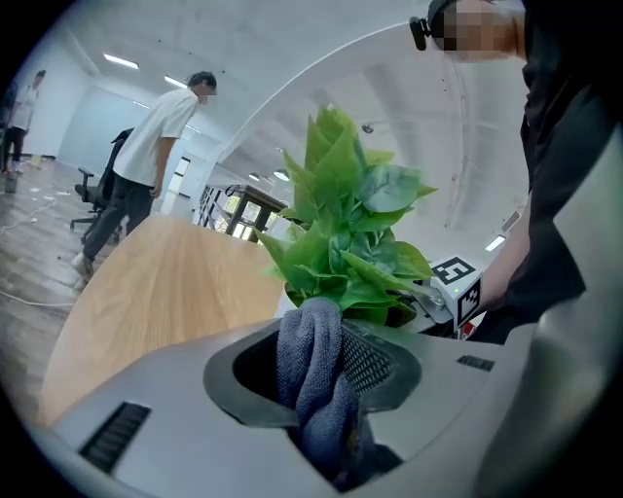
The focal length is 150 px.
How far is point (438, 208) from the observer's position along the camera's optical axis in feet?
12.70

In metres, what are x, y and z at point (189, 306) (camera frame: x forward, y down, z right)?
(0.168, 0.084, -0.173)

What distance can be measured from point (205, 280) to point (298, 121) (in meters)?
4.70

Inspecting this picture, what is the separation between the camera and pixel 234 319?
0.643 ft

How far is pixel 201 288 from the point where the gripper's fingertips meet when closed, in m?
0.23

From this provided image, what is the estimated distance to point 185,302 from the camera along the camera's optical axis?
0.17m

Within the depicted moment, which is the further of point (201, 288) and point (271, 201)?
point (271, 201)

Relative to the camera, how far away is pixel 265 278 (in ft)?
1.27

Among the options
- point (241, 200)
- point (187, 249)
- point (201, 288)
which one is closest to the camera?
point (201, 288)

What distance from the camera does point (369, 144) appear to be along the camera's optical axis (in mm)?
3147

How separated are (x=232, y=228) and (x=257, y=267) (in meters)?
0.46

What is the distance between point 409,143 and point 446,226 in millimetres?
3820

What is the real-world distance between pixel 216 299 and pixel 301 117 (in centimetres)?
459.6

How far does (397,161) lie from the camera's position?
321.1 cm

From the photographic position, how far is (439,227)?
4.50 metres

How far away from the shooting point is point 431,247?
4.67m

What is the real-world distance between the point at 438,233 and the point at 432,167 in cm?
305.5

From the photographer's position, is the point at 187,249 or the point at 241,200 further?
the point at 241,200

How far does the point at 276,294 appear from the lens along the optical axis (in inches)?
13.24

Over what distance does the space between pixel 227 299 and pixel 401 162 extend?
14.900 feet

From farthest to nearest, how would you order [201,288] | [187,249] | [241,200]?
[241,200] > [187,249] > [201,288]

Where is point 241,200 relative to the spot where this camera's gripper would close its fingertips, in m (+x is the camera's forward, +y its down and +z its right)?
(0.630, -0.316, -0.380)

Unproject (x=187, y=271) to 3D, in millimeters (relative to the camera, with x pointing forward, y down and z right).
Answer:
(237, 45, -240)

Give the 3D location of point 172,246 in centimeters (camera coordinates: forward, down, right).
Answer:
(28.4, -0.6, -33.8)
